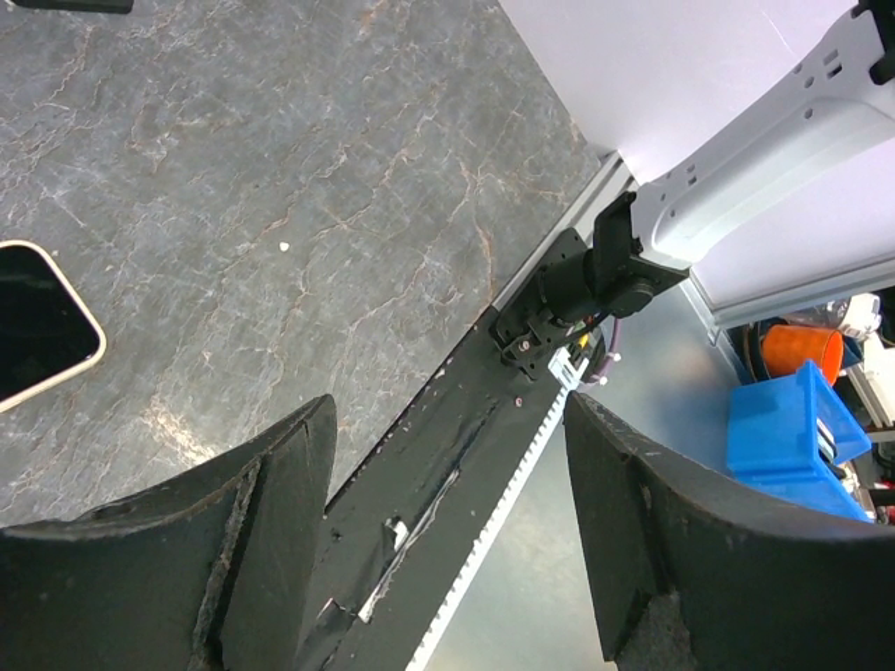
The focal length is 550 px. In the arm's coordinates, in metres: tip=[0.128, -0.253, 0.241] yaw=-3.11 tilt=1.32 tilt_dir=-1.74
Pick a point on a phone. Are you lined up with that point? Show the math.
Phone: pixel (51, 336)
Going straight down, the gripper lands at: (206, 482)
Offset right in the image: about -0.091 m
Offset up in the image: about 0.066 m
Image right, in the arm's axes = (cos(yaw), sin(yaw)) = (cos(-3.11), sin(-3.11)) = (-1.000, -0.032)
Image up, in the arm's axes = (-sin(yaw), cos(yaw)) = (0.032, -1.000)
Move = offset right * image right + offset up * image up = -0.091 * (-1.000, -0.032) + 0.066 * (0.032, -1.000) = (0.093, -0.063) m
Target = tip + move = (0.128, -0.253) + (0.093, -0.063) = (0.221, -0.316) m
Distance to move = sqrt(0.093^2 + (-0.063)^2) = 0.112 m
Lined up (within 0.02 m)? 0.112 >= 0.02, so no
